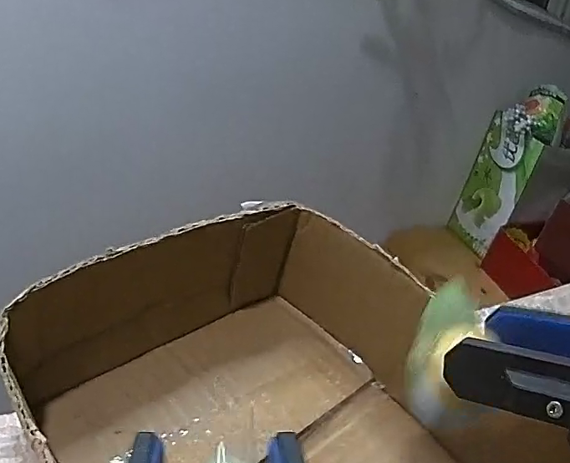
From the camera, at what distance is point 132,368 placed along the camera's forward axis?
8.62 inches

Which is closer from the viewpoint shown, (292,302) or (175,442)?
(175,442)

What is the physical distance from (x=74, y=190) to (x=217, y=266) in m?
0.376

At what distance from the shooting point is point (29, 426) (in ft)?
0.410

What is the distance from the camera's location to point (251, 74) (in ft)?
1.877

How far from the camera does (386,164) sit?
0.756 meters

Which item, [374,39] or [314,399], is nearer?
[314,399]

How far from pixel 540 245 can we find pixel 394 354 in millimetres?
608

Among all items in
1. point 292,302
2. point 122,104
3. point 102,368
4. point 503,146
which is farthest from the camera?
point 503,146

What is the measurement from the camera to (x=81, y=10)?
0.444 meters

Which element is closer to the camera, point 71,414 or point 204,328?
point 71,414

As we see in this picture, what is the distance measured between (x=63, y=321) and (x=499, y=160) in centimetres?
77.7

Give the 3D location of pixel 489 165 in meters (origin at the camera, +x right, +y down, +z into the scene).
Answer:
(0.346, -0.119, 0.821)

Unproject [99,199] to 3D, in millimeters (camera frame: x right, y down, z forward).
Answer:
(-212, -41, 570)

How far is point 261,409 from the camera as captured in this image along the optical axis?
0.218 m

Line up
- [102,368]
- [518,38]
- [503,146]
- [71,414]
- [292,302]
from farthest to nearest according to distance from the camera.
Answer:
[503,146], [518,38], [292,302], [102,368], [71,414]

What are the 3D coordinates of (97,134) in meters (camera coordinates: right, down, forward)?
(-0.199, -0.111, 0.526)

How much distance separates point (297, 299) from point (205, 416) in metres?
0.089

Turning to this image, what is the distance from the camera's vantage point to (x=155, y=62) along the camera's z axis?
1.679 ft

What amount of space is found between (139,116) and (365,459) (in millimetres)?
444

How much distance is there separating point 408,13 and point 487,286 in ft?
1.452

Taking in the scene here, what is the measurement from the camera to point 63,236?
574 millimetres

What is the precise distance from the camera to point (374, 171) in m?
0.755
